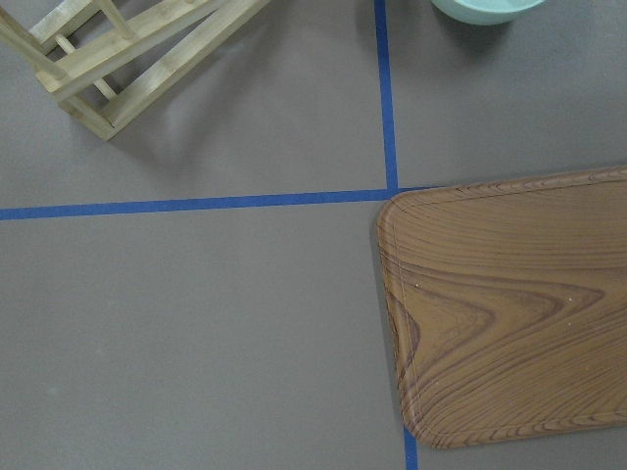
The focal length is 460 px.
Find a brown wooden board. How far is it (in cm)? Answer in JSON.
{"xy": [506, 273], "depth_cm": 38.8}
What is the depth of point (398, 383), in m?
0.386
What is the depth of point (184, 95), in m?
0.418
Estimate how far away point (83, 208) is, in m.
0.408
